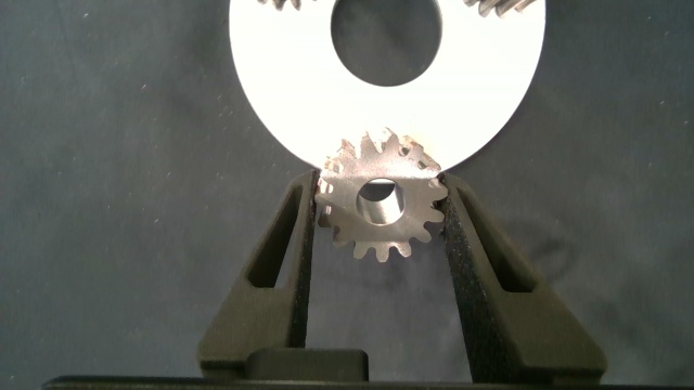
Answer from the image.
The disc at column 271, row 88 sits 6.2 inches from the camera.
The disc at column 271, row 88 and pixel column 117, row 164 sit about 3.4 inches from each other.
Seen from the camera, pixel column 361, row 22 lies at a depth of 6.2 inches.
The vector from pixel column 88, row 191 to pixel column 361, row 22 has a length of 6.1 inches.
